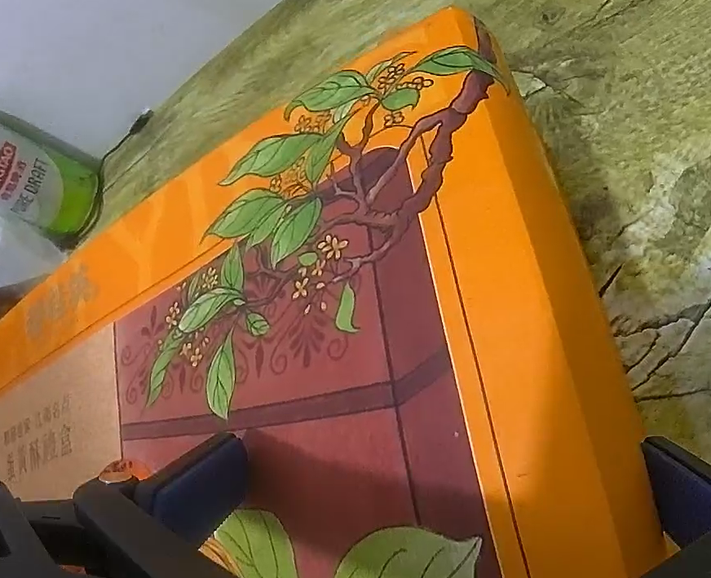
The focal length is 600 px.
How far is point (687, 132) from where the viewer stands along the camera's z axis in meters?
0.207

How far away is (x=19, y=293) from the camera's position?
52.0 cm

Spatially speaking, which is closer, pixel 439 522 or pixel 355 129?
pixel 439 522

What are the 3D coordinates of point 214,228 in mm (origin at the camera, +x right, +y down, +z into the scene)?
(-42, -18, 177)

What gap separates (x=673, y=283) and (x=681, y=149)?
0.055 metres

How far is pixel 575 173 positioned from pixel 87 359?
20.0cm

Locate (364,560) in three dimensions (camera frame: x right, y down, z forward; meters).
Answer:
(0.001, 0.057, 0.120)

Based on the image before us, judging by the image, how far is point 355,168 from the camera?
5.97 inches

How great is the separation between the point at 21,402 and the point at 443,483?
19.4 cm

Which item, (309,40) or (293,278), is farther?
(309,40)

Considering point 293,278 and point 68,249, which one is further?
point 68,249

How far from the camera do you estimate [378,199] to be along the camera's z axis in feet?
0.474

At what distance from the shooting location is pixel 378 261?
139 mm

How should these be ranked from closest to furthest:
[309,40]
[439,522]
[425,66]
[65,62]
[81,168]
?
[439,522] → [425,66] → [309,40] → [65,62] → [81,168]

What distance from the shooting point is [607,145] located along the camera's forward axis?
0.746 ft

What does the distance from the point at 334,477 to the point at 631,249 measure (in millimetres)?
144

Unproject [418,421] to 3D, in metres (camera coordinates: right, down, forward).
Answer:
(0.013, 0.027, 0.122)

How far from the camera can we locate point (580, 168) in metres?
0.232

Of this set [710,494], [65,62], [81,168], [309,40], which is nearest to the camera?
[710,494]

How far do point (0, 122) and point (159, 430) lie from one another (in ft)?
1.368

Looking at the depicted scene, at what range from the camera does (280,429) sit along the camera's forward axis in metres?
0.142

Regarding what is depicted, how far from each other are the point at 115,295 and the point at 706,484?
0.602 feet

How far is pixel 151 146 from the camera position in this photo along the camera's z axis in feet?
1.539
